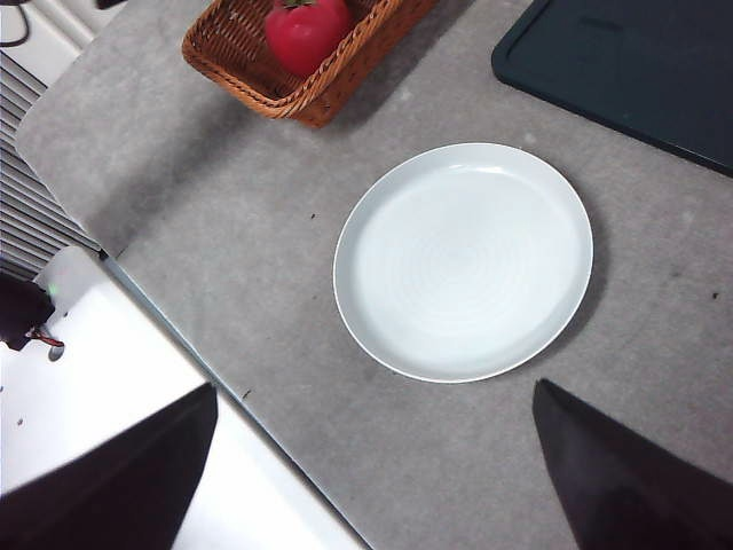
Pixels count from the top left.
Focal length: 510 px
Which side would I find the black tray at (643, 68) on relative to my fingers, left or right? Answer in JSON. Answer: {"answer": "right"}
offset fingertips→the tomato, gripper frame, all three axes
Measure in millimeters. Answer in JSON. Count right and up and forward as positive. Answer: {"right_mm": -63, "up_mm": 108, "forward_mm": 402}
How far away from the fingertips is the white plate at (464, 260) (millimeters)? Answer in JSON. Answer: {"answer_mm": 267}
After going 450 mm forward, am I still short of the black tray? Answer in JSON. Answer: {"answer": false}
